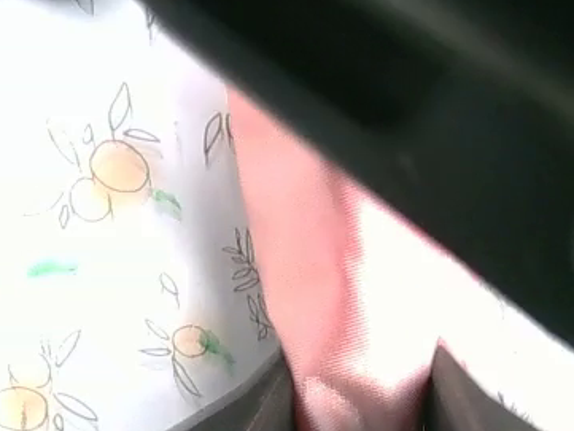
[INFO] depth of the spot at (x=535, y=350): 6.1 inches
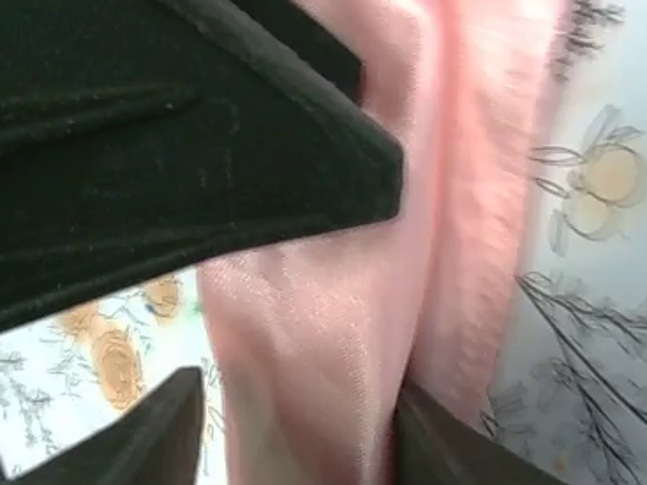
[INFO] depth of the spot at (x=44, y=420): 10.6 inches
